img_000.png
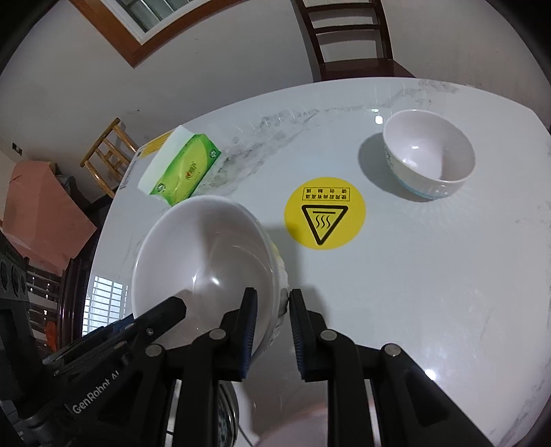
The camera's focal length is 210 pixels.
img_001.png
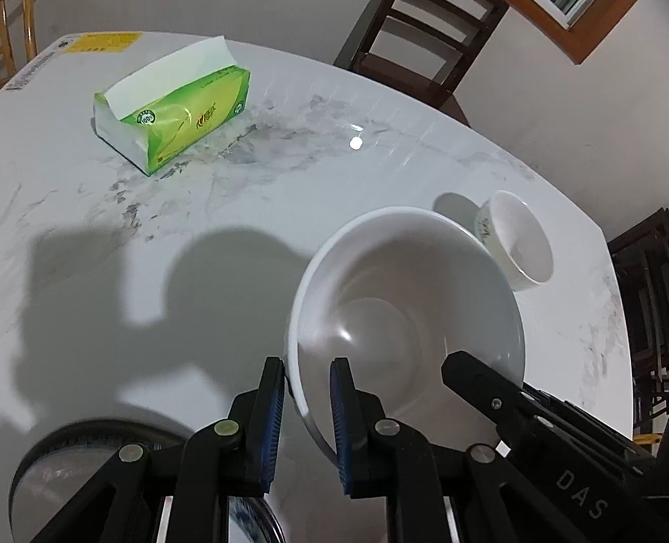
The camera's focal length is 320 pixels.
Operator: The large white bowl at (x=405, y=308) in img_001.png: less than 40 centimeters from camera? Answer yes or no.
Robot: yes
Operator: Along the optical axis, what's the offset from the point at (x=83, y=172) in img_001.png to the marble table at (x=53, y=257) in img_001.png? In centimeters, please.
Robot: Estimated -3.6 centimeters.
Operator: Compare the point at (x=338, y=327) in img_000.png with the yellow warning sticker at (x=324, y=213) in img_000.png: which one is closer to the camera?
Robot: Pretty sure it's the point at (x=338, y=327) in img_000.png.
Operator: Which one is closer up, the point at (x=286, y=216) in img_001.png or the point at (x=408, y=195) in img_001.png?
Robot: The point at (x=286, y=216) in img_001.png is nearer.
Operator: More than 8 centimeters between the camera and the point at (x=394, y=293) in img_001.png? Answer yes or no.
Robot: yes
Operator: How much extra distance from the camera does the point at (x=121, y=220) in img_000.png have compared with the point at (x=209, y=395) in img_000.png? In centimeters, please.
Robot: Roughly 38.1 centimeters.
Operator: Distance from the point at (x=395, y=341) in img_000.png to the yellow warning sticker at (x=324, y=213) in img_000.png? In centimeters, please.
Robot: Just about 16.1 centimeters.
